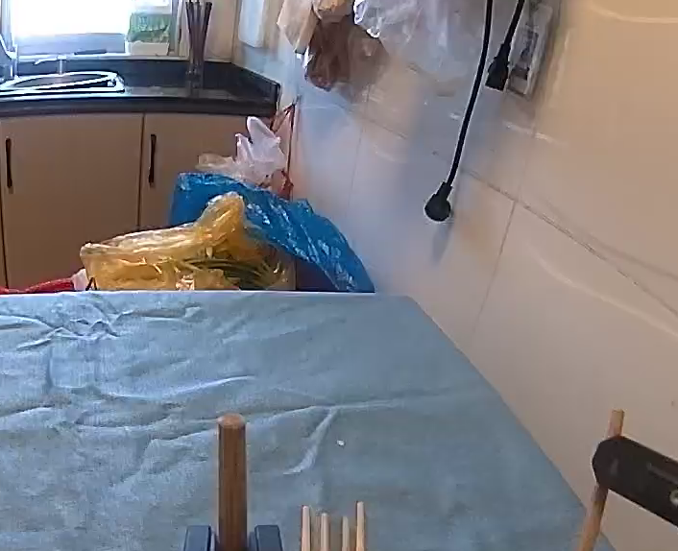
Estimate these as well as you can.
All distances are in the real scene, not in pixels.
Tell me how far it is between the spot at (395, 452) and the spot at (38, 190). 126.1 cm
The spot at (109, 346) from the spot at (137, 1), distance? 166.4 cm
Tell me the distance from the viewpoint to the spot at (137, 1). 176.0 cm
I need the actual distance from the spot at (172, 386) to the spot at (525, 442), not the on-screen one. 32.3 cm
The spot at (38, 190) — depth? 136.0 cm
Could you estimate how far the spot at (525, 442) is from the camera? 51.2 cm
What's the camera depth reading for the spot at (172, 386)? 47.4 cm
What's the camera's distance to the spot at (342, 326)? 63.2 cm
